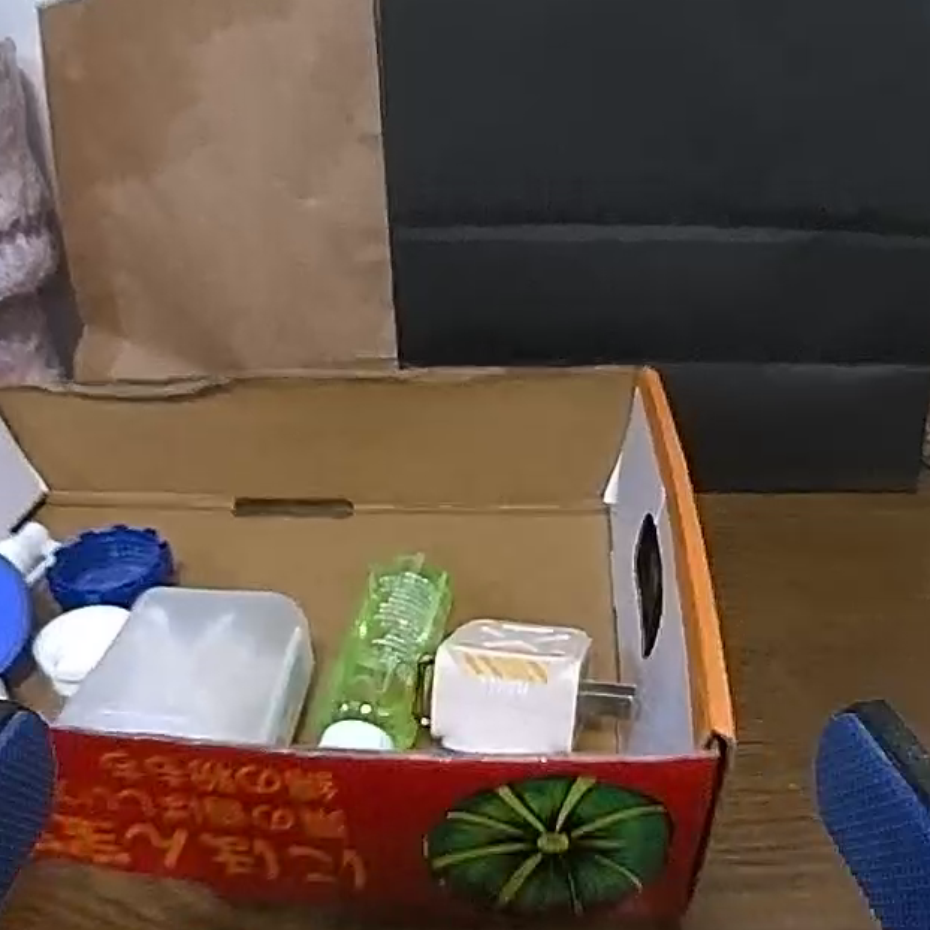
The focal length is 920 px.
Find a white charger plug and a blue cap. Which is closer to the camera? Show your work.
White charger plug: pixel (509, 685), depth ≈ 25.4 cm
Blue cap: pixel (114, 570), depth ≈ 35.4 cm
Depths: 25.4 < 35.4
Answer: white charger plug
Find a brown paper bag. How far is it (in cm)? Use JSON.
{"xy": [222, 168], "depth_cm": 44.5}
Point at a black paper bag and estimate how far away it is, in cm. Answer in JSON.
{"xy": [658, 126], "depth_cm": 36.6}
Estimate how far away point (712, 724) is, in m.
0.187
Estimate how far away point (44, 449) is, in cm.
43.3
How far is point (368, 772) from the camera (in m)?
0.191
